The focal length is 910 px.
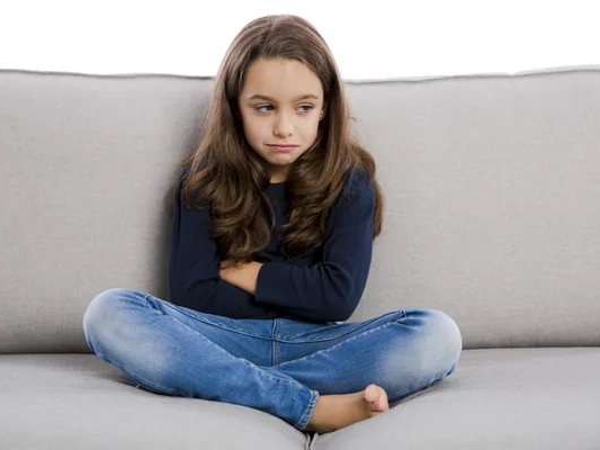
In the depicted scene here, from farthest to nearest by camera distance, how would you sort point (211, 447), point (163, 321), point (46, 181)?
point (46, 181)
point (163, 321)
point (211, 447)

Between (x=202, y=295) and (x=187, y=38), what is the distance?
123 cm

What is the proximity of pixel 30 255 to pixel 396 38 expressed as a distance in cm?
142

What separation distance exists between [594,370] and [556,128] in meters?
0.55

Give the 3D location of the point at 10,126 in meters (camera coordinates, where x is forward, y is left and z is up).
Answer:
(1.81, 0.57, 0.20)

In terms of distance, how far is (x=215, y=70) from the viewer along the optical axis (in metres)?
2.76

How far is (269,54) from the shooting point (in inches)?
67.8

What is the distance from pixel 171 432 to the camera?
122cm

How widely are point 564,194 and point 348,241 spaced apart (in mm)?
465

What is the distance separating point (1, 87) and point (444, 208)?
925 mm

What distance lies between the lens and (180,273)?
1.73m

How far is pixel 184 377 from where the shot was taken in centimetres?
142

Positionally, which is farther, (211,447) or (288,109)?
(288,109)

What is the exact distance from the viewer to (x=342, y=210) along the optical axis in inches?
69.2

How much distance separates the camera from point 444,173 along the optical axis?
1845 millimetres

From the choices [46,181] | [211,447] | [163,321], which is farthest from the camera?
[46,181]

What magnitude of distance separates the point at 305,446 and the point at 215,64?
1642mm

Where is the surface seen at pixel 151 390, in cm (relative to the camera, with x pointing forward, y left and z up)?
(147, 24, -27)

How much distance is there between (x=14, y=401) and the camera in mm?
1320

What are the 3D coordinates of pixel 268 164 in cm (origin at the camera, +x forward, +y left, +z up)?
(185, 6, 12)

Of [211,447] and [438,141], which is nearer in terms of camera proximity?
[211,447]

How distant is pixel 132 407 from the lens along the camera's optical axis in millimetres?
1294

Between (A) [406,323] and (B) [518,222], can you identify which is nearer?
(A) [406,323]
